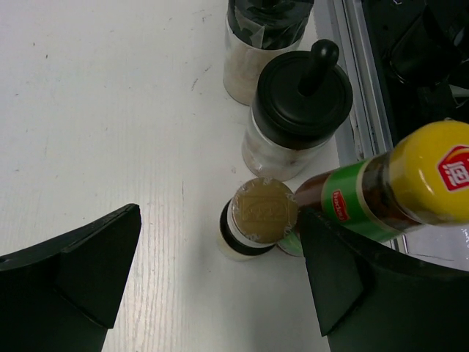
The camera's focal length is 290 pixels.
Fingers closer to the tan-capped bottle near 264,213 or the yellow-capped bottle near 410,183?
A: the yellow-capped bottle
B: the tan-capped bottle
B
